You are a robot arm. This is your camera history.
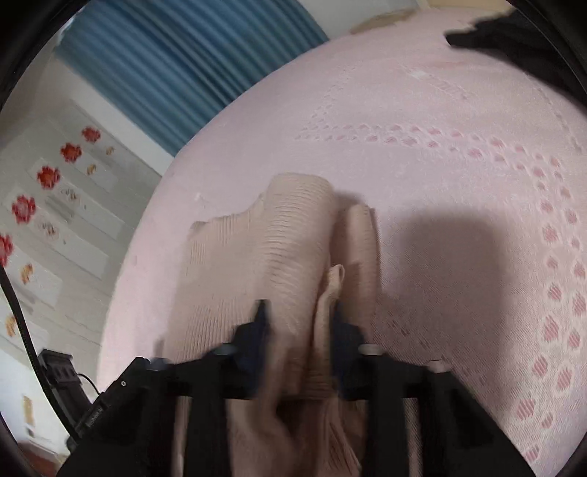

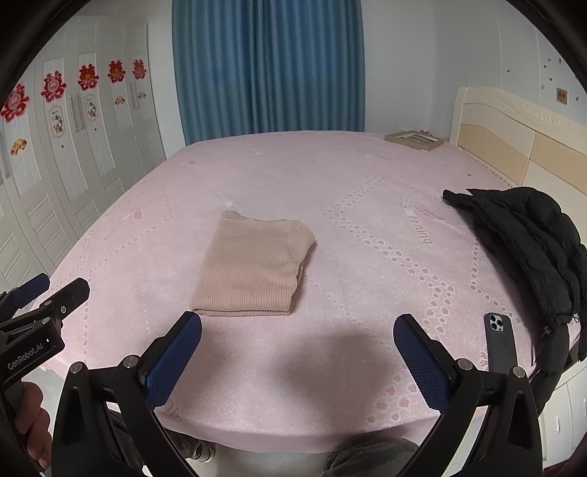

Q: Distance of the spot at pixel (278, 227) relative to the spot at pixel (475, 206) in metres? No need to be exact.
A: 0.54 m
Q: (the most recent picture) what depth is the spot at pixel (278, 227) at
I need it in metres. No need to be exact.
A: 0.49 m
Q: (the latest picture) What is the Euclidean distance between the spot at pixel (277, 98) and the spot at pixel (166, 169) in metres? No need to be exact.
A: 1.31 m
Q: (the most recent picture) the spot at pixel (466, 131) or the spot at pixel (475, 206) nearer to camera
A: The spot at pixel (475, 206)
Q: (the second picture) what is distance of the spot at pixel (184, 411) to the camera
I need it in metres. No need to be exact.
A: 0.23 m
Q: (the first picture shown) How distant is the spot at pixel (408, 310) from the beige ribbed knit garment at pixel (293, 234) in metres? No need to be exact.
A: 0.09 m
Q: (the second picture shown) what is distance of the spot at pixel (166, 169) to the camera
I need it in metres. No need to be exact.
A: 1.08 m
